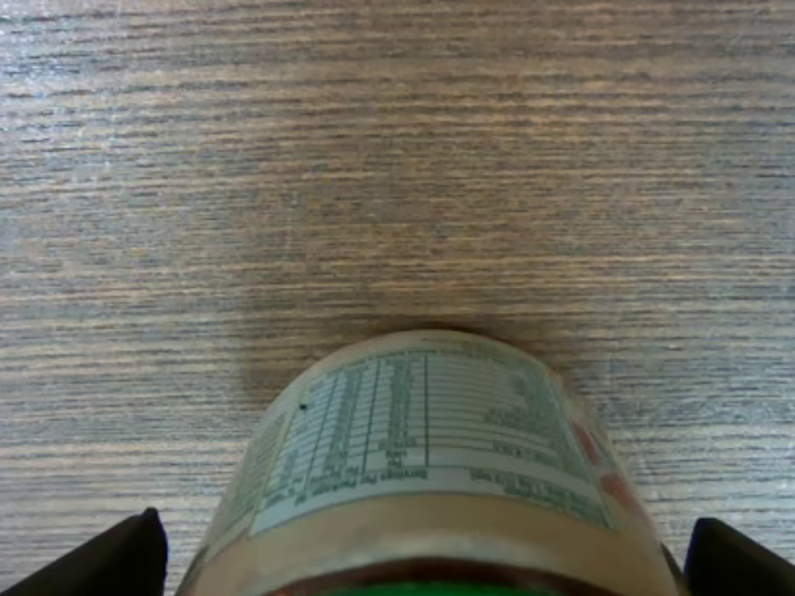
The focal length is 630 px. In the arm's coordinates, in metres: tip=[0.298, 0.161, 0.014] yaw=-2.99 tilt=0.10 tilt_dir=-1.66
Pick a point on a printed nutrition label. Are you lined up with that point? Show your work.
Printed nutrition label: pixel (433, 417)
Spot straight below the gripper: (421, 454)
Error right in the picture ≈ 0.001 m
Error up in the picture ≈ 0.024 m
Picture right, in the arm's axes = (cos(yaw), sin(yaw)) = (cos(-2.99), sin(-2.99)) = (-0.989, -0.151)
Picture up, in the arm's axes = (-sin(yaw), cos(yaw)) = (0.151, -0.989)
Move = error right · picture right + error up · picture up = 0.001 · (-0.989, -0.151) + 0.024 · (0.151, -0.989) = (0.003, -0.024) m
New position = tip + move = (0.298, 0.161) + (0.003, -0.024) = (0.301, 0.137) m
Length of the move = √(0.003² + (-0.024)²) = 0.024 m
Lined up (within 0.02 m)? 0.024 ≥ 0.02, so no
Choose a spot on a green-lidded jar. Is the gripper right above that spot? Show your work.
Green-lidded jar: pixel (433, 532)
Spot straight below the gripper: (421, 454)
Error right in the picture ≈ 0.001 m
Error up in the picture ≈ 0.023 m (as if seen from straight overhead; perspective puts the point's pixel below the landing spot)
Picture right, in the arm's axes = (cos(yaw), sin(yaw)) = (cos(-2.99), sin(-2.99)) = (-0.989, -0.151)
Picture up, in the arm's axes = (-sin(yaw), cos(yaw)) = (0.151, -0.989)
Move = error right · picture right + error up · picture up = 0.001 · (-0.989, -0.151) + 0.023 · (0.151, -0.989) = (0.002, -0.023) m
New position = tip + move = (0.298, 0.161) + (0.002, -0.023) = (0.300, 0.138) m
Length of the move = √(0.002² + (-0.023)²) = 0.023 m
Lined up (within 0.02 m)? 0.023 ≥ 0.02, so no
